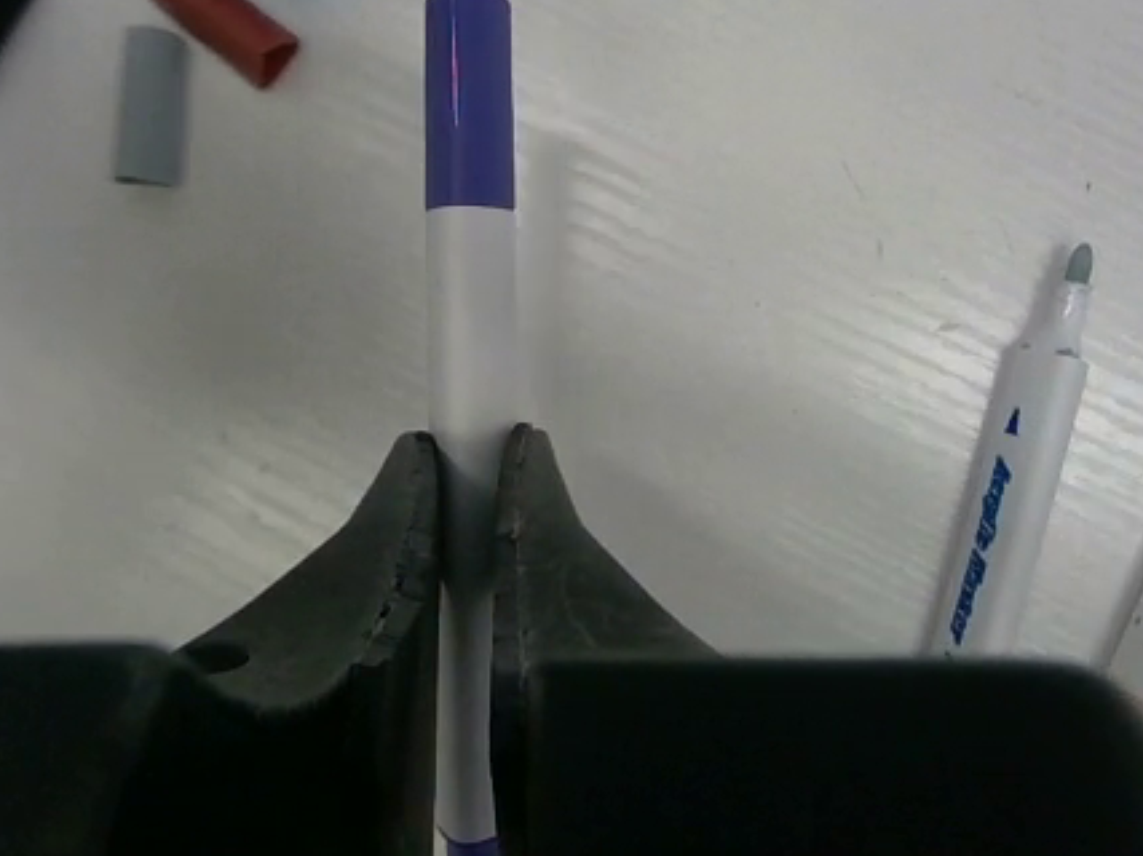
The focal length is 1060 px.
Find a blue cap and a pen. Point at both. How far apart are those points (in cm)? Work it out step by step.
Blue cap: pixel (472, 127), depth ≈ 13.9 cm
Pen: pixel (1037, 394), depth ≈ 18.5 cm
Gap in the image plane ≈ 10.5 cm
Depth gap = 18.5 − 13.9 = 4.6 cm
Total distance = √(gap in the image plane² + depth gap²) = √(10.5² + 4.6²) = 11.5 cm
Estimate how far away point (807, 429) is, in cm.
19.3
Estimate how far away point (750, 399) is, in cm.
19.4
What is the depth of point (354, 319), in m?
0.204
